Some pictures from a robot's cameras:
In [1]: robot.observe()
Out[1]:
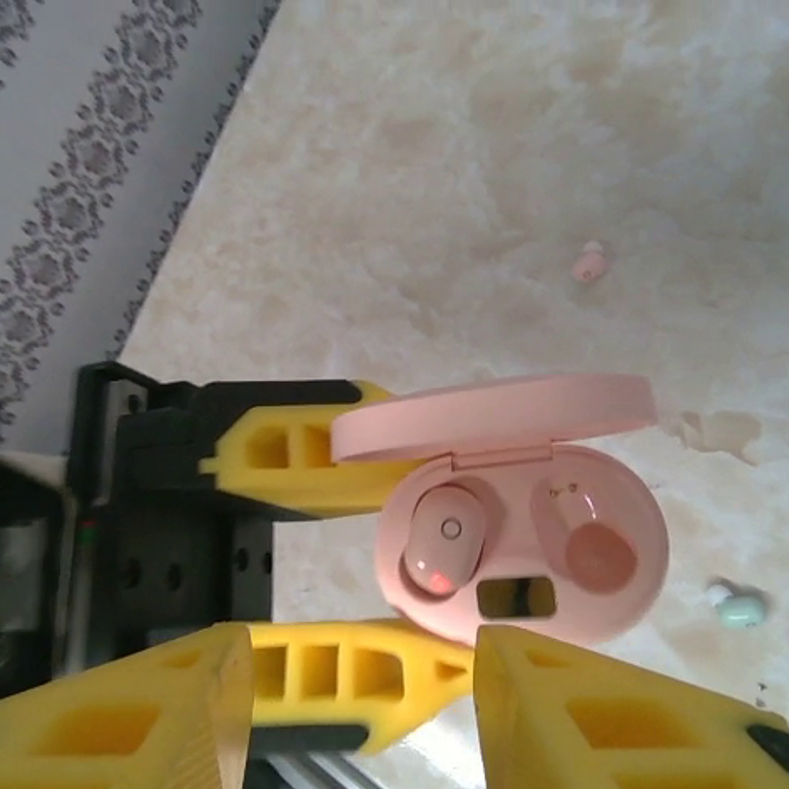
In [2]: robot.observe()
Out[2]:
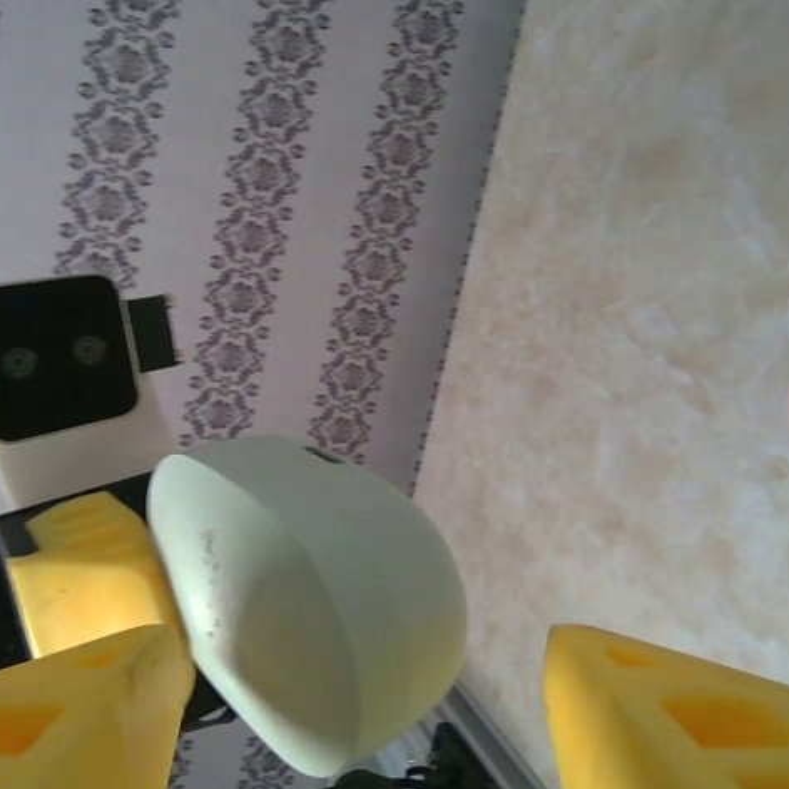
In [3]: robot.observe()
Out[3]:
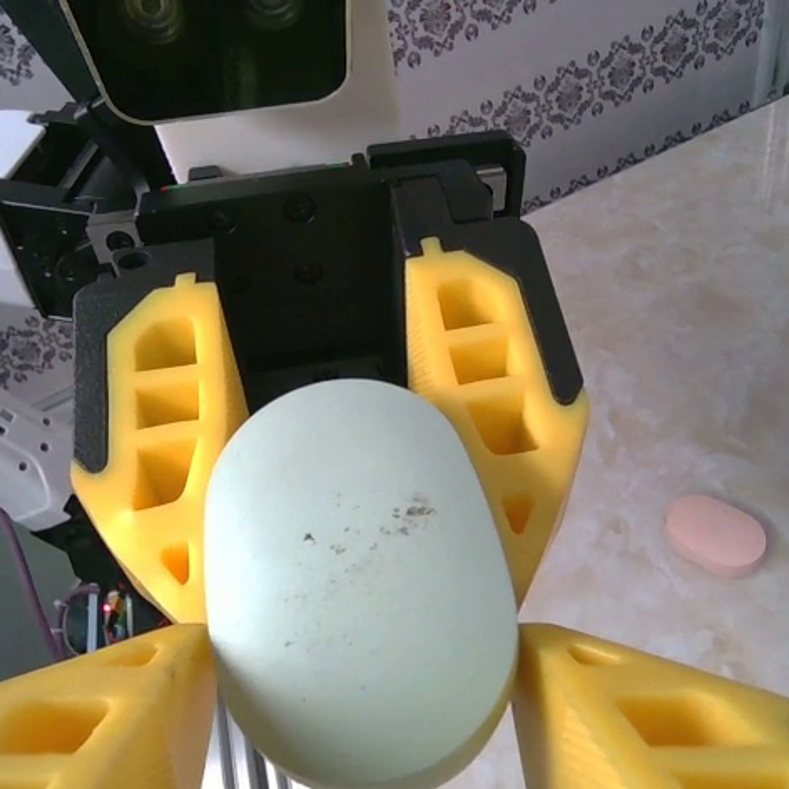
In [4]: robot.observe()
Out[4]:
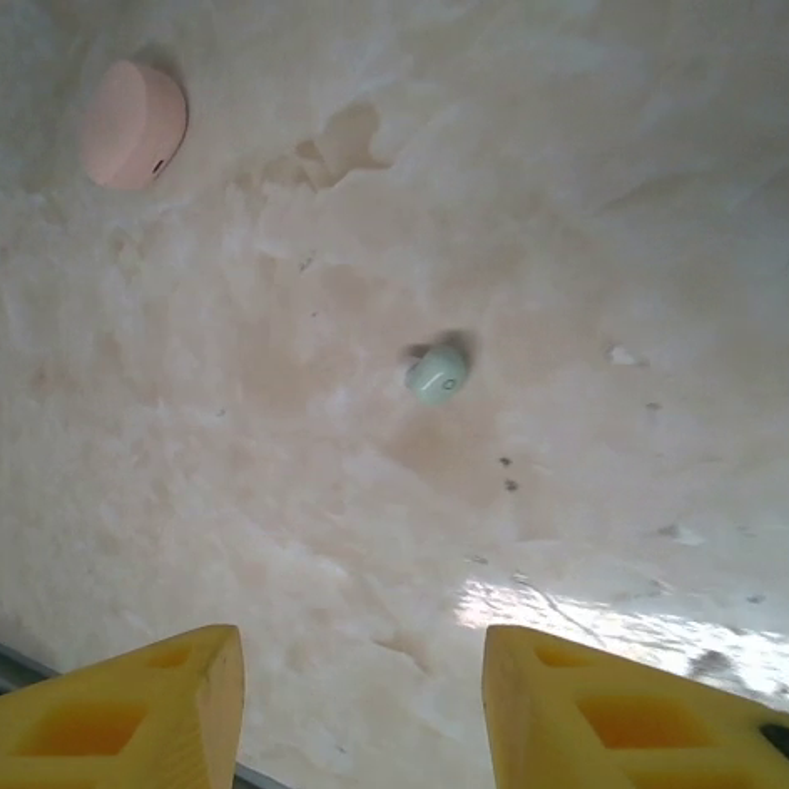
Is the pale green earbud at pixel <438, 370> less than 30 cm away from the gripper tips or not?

Yes

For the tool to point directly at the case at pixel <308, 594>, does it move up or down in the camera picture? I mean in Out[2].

Up

